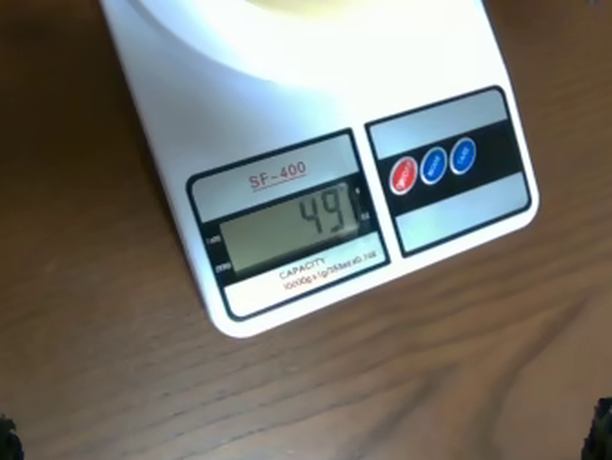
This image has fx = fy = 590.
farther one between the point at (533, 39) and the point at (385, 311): the point at (533, 39)
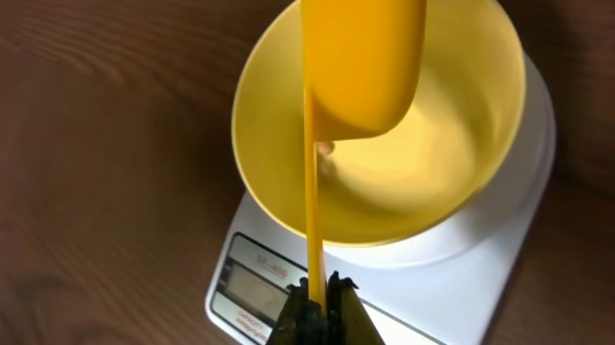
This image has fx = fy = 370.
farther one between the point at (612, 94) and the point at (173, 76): the point at (173, 76)
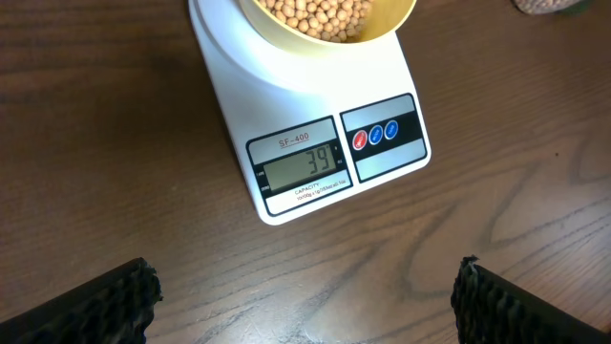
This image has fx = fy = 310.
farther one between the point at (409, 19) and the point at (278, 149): the point at (409, 19)
